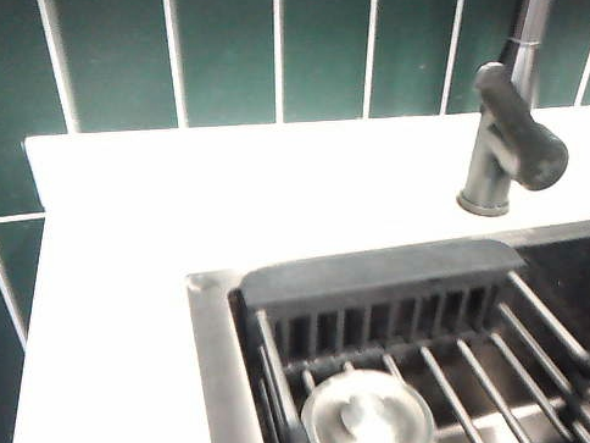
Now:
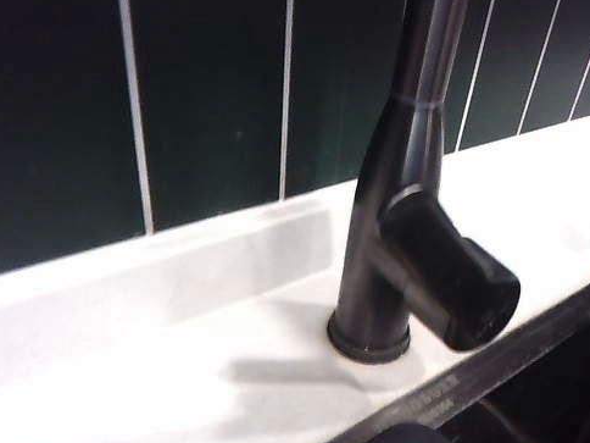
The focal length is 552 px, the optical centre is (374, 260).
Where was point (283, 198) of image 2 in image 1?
[443, 114]
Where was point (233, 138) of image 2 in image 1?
[419, 68]
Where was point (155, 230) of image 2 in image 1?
[369, 116]
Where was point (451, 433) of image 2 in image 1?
[522, 258]
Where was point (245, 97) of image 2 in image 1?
[429, 43]
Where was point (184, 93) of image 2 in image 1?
[397, 37]
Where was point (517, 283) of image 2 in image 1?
[567, 149]
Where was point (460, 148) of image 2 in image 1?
[580, 104]
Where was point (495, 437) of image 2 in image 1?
[561, 290]
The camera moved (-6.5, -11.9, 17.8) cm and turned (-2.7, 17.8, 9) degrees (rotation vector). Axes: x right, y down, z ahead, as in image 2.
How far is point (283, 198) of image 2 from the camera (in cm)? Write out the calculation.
Same point in image 1: (443, 114)
Lens distortion: small
With the camera's turn undone = (443, 114) rotated by (2.7, -17.8, -9) degrees = (244, 88)
Parallax in y = 88 − 198 = -110 px
Pixels from centre = 88 − 260 = -172 px
Depth = (focal length × move down − pixels from centre × move ahead) ÷ parallax = (552 × (-11.9) − (-172) × 17.8) ÷ (-110) = (-6568.8 − (-3061.6)) ÷ (-110) = -3507.2 ÷ (-110) = 31.9 cm
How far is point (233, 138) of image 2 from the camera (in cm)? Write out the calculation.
Same point in image 1: (419, 68)
Lens distortion: small
With the camera's turn undone = (419, 68) rotated by (2.7, -17.8, -9) degrees = (210, 40)
Parallax in y = 40 − 138 = -98 px
Pixels from centre = 40 − 260 = -220 px
Depth = (focal length × move down − pixels from centre × move ahead) ÷ parallax = (552 × (-11.9) − (-220) × 17.8) ÷ (-98) = (-6568.8 − (-3916)) ÷ (-98) = -2652.8 ÷ (-98) = 27.1 cm
